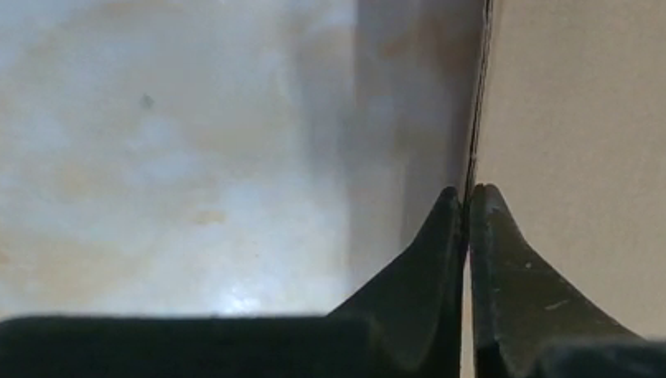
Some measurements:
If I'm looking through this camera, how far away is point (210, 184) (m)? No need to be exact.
0.15 m
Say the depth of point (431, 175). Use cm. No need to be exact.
17 cm
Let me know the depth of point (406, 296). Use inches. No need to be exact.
4 in
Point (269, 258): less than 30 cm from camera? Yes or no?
Yes
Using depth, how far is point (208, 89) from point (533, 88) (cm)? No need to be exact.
8 cm
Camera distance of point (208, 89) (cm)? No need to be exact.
14 cm
